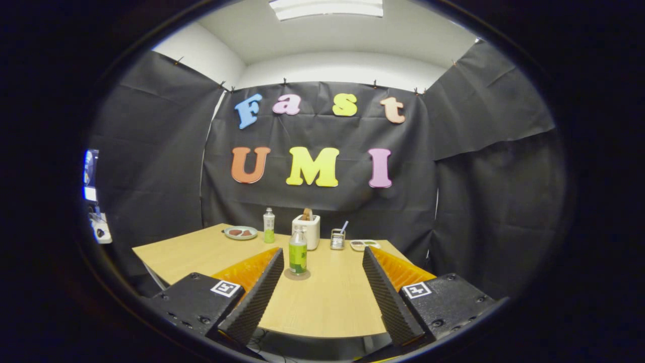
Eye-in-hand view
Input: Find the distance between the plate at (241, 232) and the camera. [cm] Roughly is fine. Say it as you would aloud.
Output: Eighty-two centimetres.
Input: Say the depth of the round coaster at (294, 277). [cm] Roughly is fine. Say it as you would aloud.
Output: Forty-six centimetres.
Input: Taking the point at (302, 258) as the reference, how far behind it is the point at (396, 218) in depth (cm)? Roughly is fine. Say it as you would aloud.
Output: Fifty-four centimetres.
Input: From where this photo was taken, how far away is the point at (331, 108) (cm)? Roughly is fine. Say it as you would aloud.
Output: One hundred fourteen centimetres.
